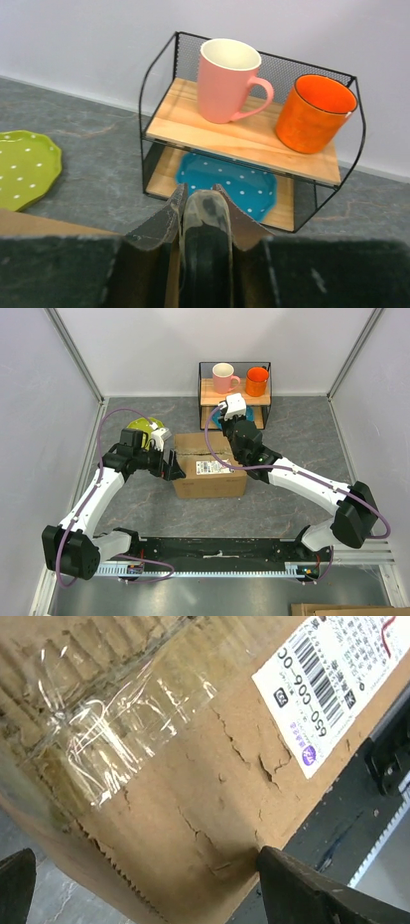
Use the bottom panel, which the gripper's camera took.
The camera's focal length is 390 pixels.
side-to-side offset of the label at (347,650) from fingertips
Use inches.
right 3.4
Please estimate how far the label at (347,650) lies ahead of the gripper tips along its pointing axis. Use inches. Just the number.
3.0
